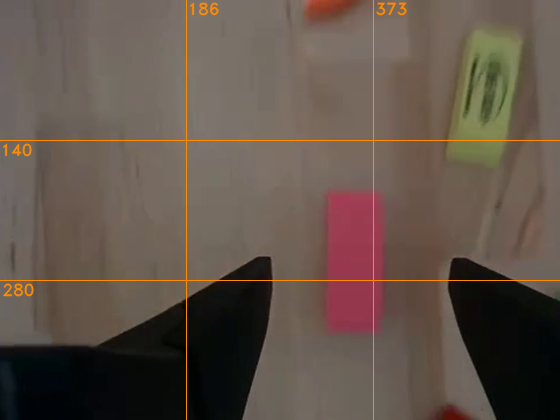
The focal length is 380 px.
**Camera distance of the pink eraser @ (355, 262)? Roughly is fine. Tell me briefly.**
It's about 14cm away.

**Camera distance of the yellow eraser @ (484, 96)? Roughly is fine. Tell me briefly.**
Estimated at 14cm.

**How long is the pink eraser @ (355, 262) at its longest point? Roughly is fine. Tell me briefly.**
Estimated 5cm.

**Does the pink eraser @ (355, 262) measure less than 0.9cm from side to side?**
No

